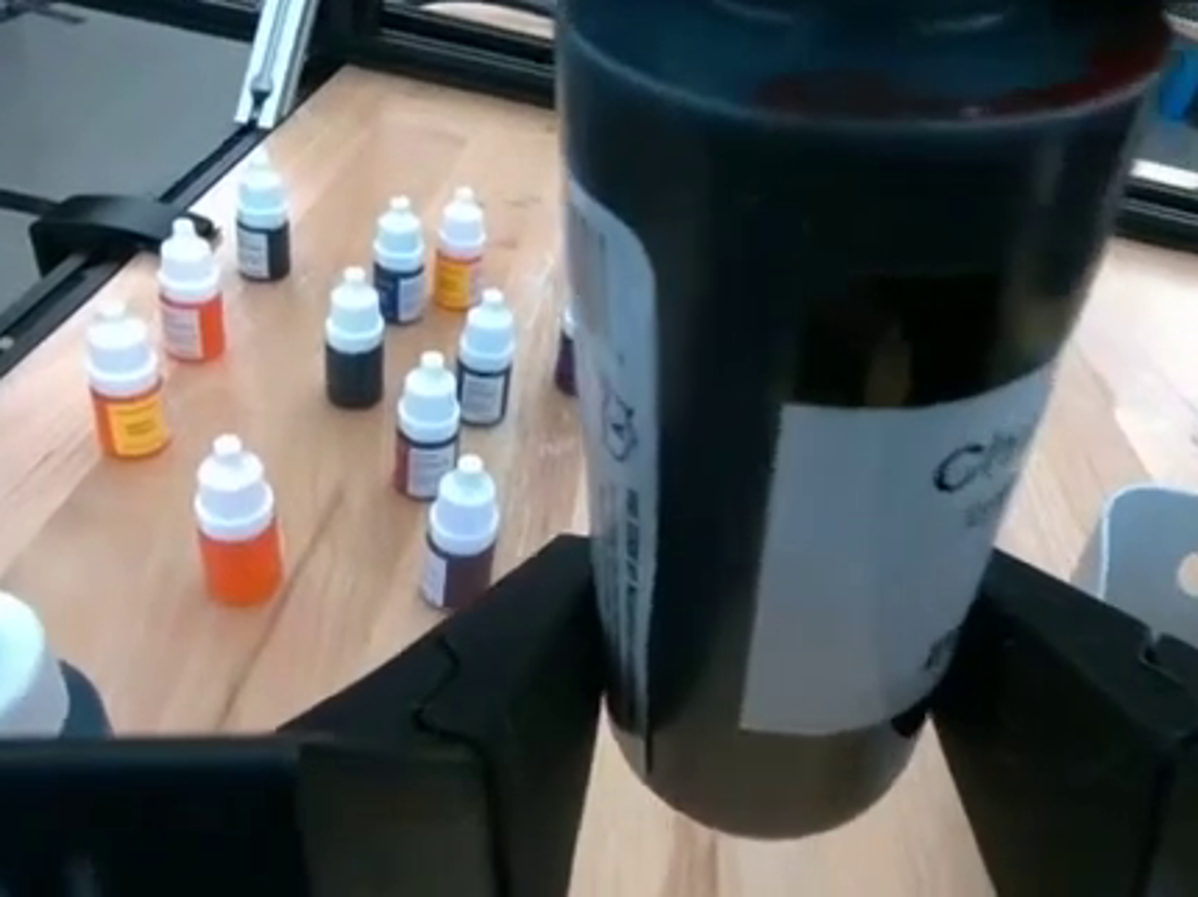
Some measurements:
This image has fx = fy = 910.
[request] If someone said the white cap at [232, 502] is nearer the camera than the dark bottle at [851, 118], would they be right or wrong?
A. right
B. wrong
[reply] B
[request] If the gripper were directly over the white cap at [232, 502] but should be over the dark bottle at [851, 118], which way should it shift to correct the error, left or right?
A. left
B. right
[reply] B
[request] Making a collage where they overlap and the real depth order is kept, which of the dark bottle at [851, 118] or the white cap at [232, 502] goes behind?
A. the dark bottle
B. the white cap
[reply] B
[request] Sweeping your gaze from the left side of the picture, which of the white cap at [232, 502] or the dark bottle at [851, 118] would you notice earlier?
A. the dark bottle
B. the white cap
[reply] B
